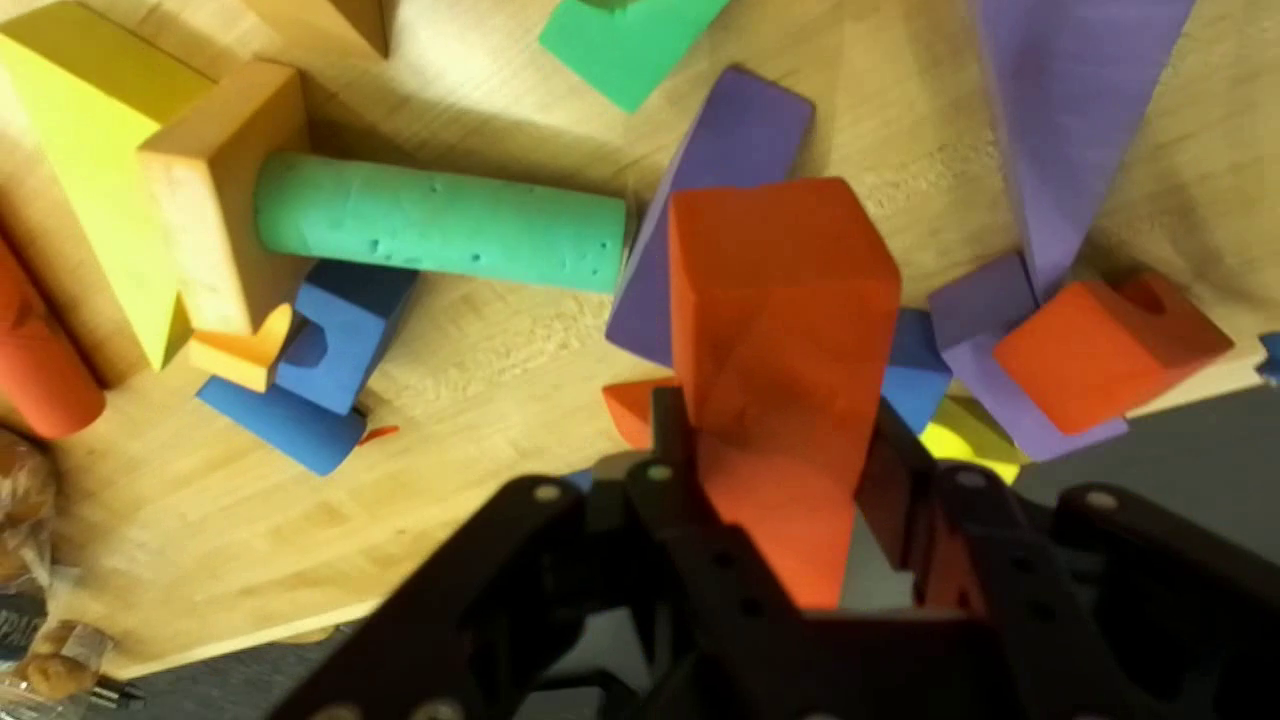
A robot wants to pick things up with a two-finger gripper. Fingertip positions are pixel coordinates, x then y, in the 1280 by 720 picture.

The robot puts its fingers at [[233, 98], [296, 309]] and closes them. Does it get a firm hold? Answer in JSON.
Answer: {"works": true}

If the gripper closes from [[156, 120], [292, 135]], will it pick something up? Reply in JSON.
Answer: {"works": true}

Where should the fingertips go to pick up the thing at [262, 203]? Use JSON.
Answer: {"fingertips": [[255, 103], [288, 308]]}

